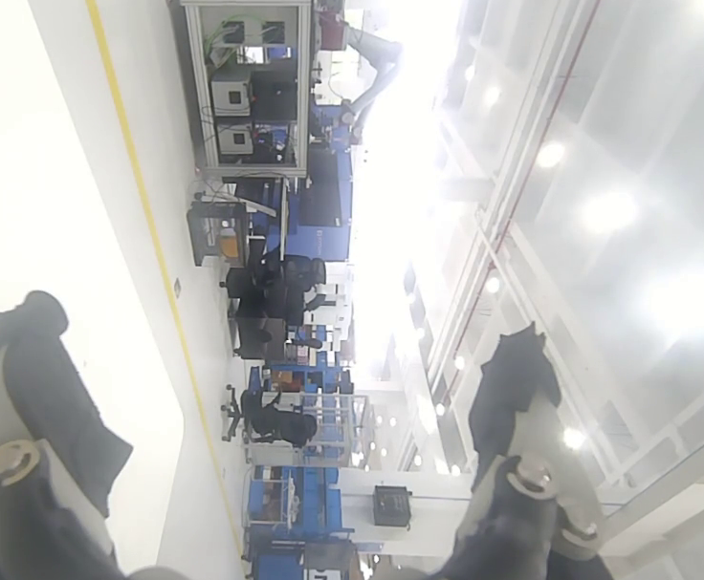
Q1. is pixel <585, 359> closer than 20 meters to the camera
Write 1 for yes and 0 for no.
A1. 1

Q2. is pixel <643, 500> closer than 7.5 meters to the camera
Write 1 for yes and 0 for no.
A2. 1

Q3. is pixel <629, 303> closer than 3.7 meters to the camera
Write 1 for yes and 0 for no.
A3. 0

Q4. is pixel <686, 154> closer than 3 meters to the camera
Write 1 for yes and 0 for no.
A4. 0

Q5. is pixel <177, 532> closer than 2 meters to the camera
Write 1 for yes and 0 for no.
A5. 0

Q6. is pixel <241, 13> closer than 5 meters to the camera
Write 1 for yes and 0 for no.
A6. 1

